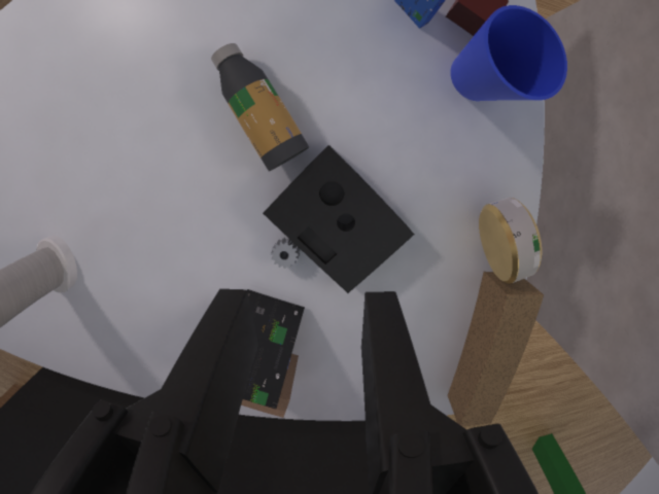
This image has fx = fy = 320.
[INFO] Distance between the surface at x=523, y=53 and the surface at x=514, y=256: 192 mm
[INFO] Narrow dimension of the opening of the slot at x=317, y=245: 17 mm
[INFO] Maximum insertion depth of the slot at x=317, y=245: 8 mm
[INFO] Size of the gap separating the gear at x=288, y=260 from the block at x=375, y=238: 7 mm
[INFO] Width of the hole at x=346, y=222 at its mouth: 18 mm
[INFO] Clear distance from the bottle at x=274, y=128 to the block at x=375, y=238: 12 mm
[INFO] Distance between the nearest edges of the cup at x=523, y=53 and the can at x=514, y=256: 97 mm
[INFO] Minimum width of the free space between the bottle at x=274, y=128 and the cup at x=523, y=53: 162 mm
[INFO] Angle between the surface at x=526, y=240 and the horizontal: 18 degrees
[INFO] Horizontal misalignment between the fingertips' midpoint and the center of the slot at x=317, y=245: 44 mm
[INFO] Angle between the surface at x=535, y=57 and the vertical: 6 degrees
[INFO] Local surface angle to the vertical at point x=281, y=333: 40 degrees
